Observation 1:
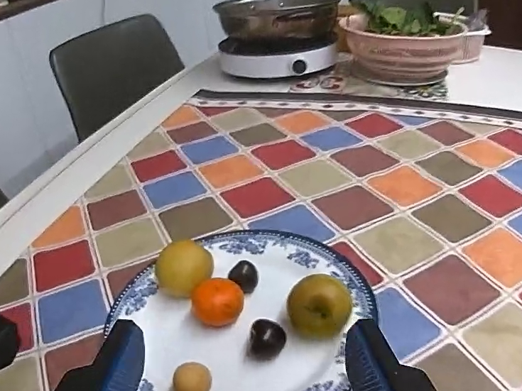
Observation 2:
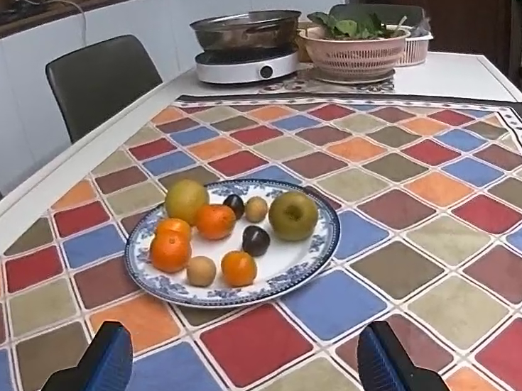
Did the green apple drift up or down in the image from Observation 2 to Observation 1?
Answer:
down
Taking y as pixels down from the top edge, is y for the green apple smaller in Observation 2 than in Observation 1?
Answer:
yes
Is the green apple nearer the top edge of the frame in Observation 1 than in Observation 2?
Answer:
no
